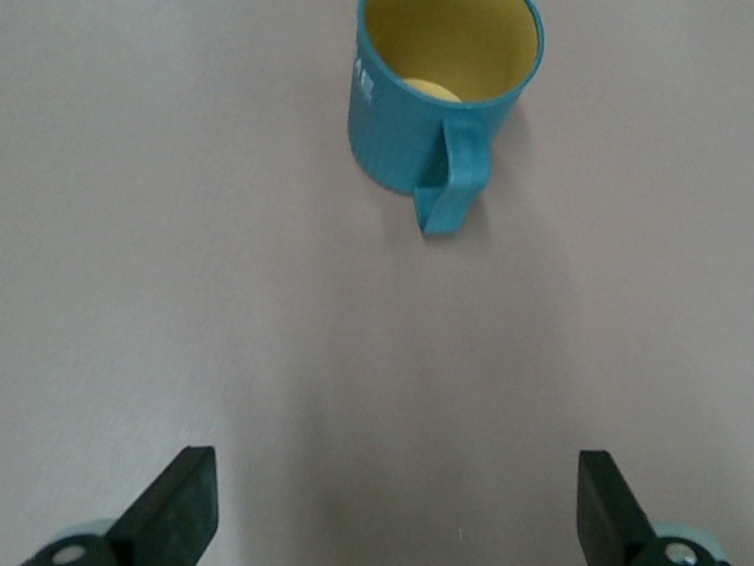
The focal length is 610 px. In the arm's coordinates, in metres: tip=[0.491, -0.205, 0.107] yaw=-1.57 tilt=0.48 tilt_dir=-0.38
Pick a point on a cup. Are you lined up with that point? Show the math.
Cup: pixel (450, 29)
Going straight down, the gripper lands at: (367, 459)
Gap right in the image: about 0.032 m
Gap up in the image: about 0.200 m
Image right, in the arm's axes = (cos(yaw), sin(yaw)) = (cos(-1.57), sin(-1.57)) = (0.001, -1.000)
Image up, in the arm's axes = (-sin(yaw), cos(yaw)) = (1.000, 0.001)
Move = gap right * image right + gap up * image up = 0.032 * (0.001, -1.000) + 0.200 * (1.000, 0.001) = (0.200, -0.032) m
Goal = tip + move = (0.491, -0.205) + (0.200, -0.032) = (0.691, -0.237) m
Distance to move = sqrt(0.200^2 + (-0.032)^2) = 0.203 m
Lined up (within 0.02 m)? 0.203 >= 0.02, so no
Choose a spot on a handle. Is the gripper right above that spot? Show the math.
Handle: pixel (459, 174)
Going straight down, the gripper lands at: (367, 459)
Gap right in the image: about 0.029 m
Gap up in the image: about 0.109 m
Image right, in the arm's axes = (cos(yaw), sin(yaw)) = (cos(-1.57), sin(-1.57)) = (0.001, -1.000)
Image up, in the arm's axes = (-sin(yaw), cos(yaw)) = (1.000, 0.001)
Move = gap right * image right + gap up * image up = 0.029 * (0.001, -1.000) + 0.109 * (1.000, 0.001) = (0.109, -0.029) m
Goal = tip + move = (0.491, -0.205) + (0.109, -0.029) = (0.600, -0.234) m
Distance to move = sqrt(0.109^2 + (-0.029)^2) = 0.113 m
Lined up (within 0.02 m)? 0.113 >= 0.02, so no
